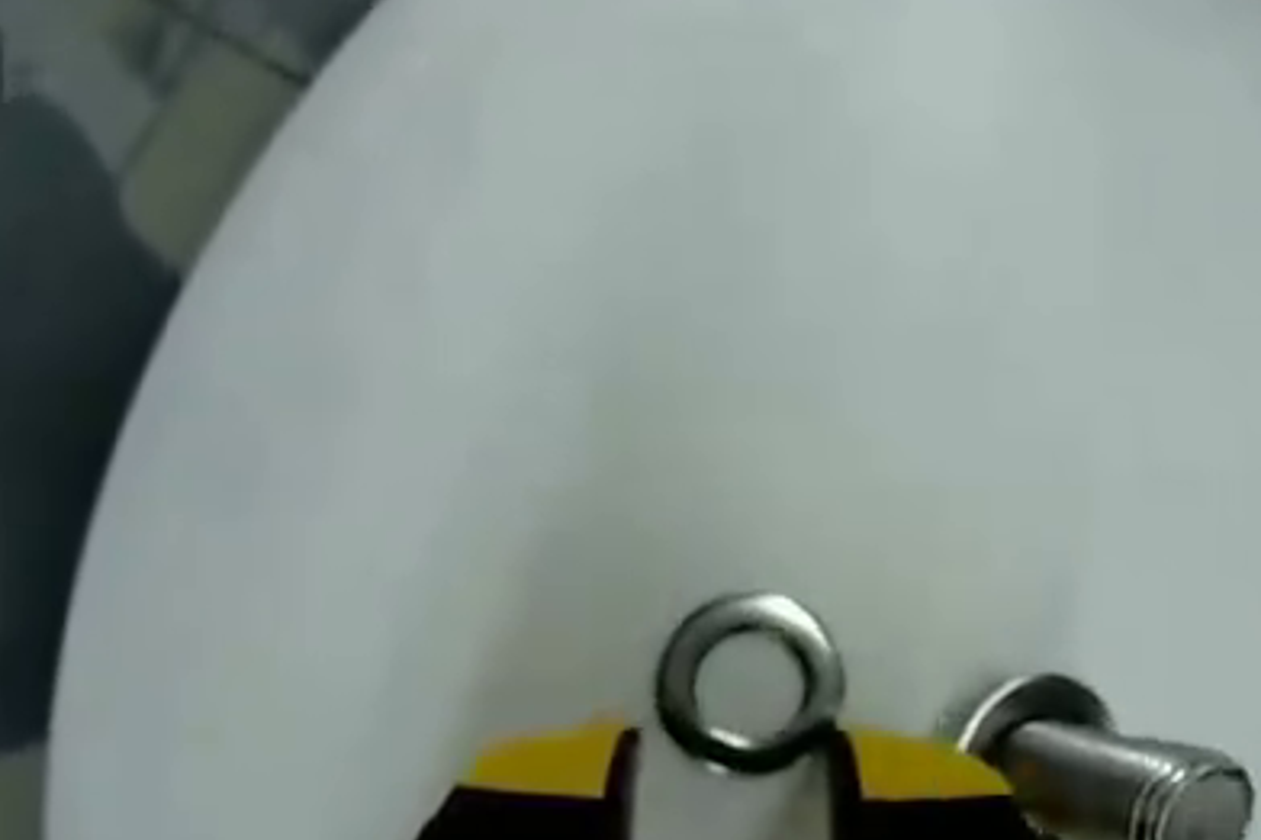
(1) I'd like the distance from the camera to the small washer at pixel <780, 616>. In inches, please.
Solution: 5.0
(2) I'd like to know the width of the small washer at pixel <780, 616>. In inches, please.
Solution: 1.4
